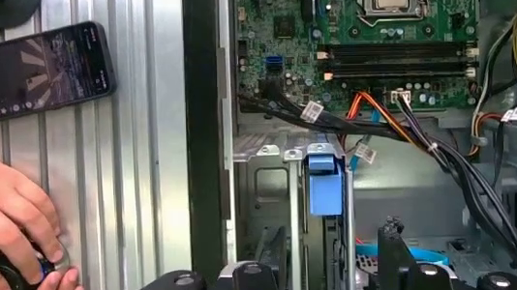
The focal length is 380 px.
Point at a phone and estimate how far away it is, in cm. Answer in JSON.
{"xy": [59, 68], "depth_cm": 38.9}
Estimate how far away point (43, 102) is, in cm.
39.1
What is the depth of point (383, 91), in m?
0.382
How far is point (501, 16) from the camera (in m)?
0.390
